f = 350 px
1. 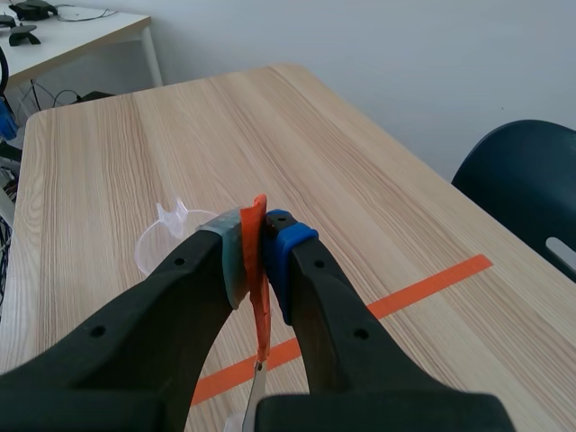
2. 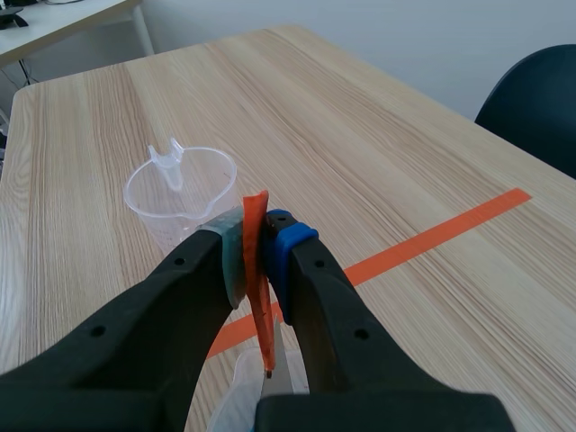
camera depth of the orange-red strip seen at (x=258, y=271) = 4.6 inches
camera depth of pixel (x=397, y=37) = 34.5 inches
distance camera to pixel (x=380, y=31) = 34.9 inches
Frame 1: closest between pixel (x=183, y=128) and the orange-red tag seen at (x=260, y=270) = The orange-red tag seen at (x=260, y=270)
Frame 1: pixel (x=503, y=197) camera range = 21.9 inches
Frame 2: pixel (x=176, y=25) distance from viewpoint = 44.4 inches
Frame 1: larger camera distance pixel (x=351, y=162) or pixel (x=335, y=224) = Pixel (x=351, y=162)
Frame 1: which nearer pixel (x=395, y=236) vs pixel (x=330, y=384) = Pixel (x=330, y=384)
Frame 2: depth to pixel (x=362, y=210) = 14.6 inches
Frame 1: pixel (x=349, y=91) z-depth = 39.8 inches
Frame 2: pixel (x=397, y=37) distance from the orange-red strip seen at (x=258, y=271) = 36.7 inches
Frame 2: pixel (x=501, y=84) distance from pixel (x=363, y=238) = 14.5 inches
